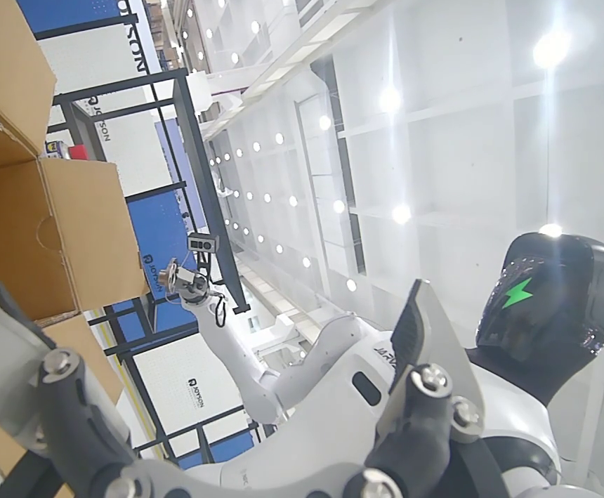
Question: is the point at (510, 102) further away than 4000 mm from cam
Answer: no

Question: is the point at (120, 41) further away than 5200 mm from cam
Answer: no

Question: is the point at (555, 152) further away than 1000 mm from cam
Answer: yes

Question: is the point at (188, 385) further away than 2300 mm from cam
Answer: yes

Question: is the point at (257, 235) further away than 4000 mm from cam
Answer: yes

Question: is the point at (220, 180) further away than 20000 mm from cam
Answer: no

